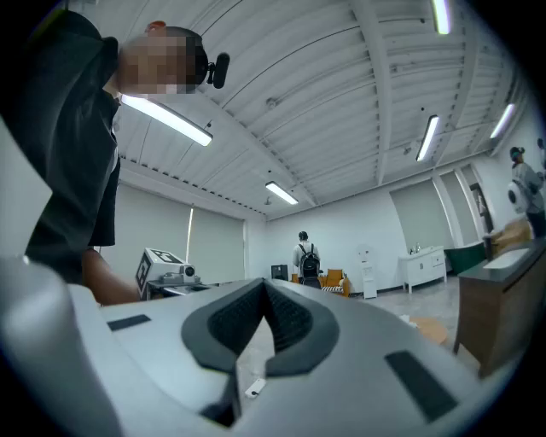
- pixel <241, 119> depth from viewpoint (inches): 57.9
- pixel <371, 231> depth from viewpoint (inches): 111.1
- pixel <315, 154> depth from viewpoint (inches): 84.8
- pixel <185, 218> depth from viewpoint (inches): 109.1
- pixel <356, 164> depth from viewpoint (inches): 92.3
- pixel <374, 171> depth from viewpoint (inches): 98.9
